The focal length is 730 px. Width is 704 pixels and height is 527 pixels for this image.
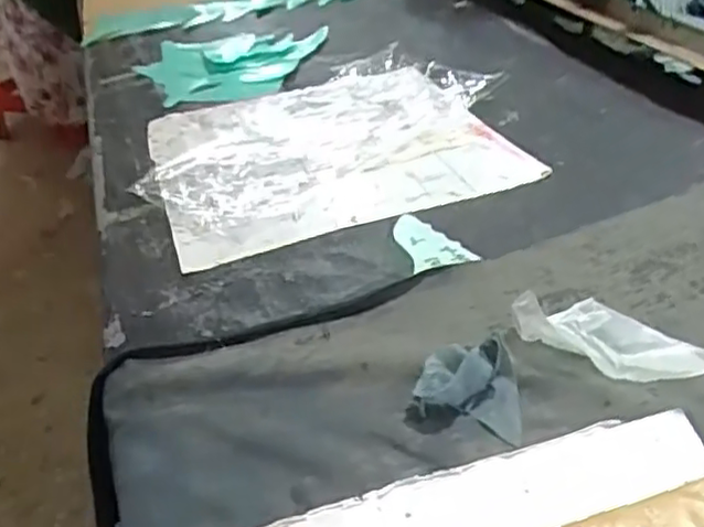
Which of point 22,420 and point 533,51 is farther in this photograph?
point 22,420

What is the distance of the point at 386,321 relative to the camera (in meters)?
0.494

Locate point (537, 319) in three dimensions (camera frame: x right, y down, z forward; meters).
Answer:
(0.116, 0.035, 0.453)

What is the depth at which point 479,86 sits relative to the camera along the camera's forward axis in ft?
2.490

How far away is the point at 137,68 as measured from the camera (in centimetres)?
97.6

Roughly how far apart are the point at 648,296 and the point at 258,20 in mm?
827

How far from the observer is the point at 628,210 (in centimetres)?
57.7

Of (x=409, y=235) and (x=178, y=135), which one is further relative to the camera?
(x=178, y=135)

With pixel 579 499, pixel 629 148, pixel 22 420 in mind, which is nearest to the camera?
pixel 579 499

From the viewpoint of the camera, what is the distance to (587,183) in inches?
24.28

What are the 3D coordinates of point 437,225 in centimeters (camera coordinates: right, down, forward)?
(6.8, -3.0, 58.1)

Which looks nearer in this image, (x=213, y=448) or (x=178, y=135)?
(x=213, y=448)

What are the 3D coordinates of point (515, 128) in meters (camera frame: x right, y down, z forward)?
(0.161, -0.133, 0.712)

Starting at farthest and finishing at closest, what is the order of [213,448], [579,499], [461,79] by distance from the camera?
[461,79], [213,448], [579,499]

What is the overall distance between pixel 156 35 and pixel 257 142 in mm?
524

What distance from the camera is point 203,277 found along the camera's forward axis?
55.9 cm

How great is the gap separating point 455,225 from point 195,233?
0.218m

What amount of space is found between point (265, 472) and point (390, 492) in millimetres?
72

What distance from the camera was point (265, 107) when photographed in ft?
2.601

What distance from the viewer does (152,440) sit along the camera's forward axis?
0.433 m

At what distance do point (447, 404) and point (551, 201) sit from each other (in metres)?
0.249

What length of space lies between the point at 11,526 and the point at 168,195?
876 millimetres

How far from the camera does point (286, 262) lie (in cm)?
55.9
